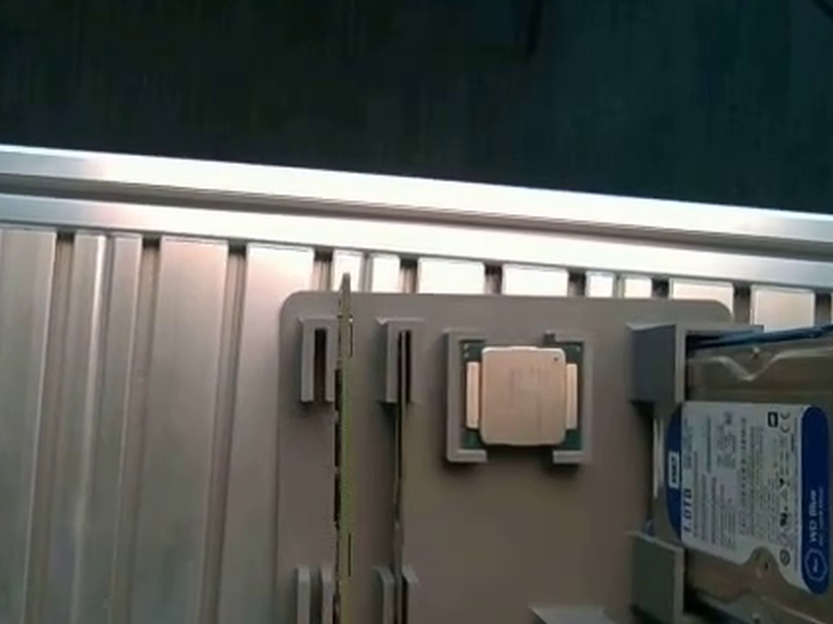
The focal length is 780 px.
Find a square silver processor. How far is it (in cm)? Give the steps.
Pixel: (524, 400)
Endpoints: (527, 347), (527, 445)
Apparent size = 445 − 347 = 98 px
True size ≈ 4.3 cm
Depth = focal length × true size ÷ apparent size = 780 × 4.3 ÷ 98 = 34.2 cm
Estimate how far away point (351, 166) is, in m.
1.212
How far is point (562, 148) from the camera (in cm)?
123.0
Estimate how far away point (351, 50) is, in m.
1.223
